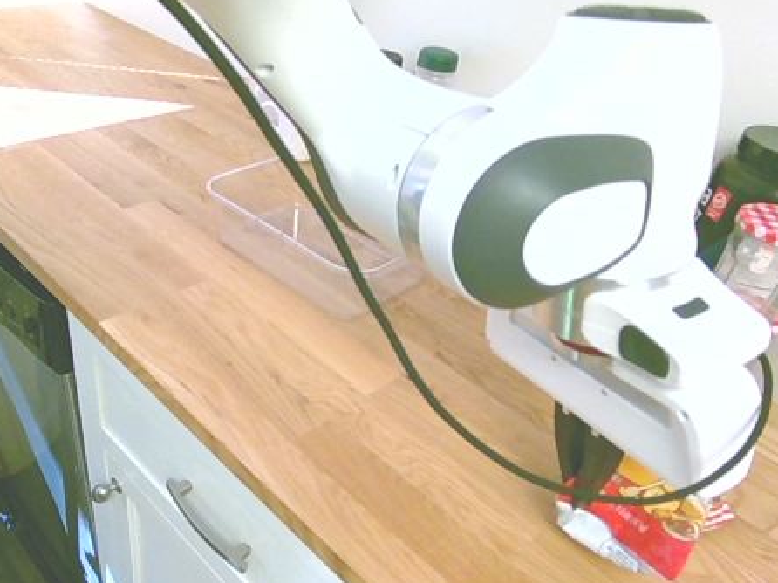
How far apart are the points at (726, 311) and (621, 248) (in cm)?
9.3
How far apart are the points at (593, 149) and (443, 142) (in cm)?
6.6
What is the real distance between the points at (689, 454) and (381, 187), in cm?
22.3
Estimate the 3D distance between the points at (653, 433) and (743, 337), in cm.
7.6
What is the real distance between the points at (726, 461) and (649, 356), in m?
0.073
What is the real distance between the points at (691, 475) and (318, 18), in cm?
31.7
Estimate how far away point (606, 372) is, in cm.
42.0
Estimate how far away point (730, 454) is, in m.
0.365
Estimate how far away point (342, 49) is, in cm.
35.4
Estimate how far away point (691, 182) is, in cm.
33.9
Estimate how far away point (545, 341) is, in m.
0.467
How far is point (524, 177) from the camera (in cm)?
29.2
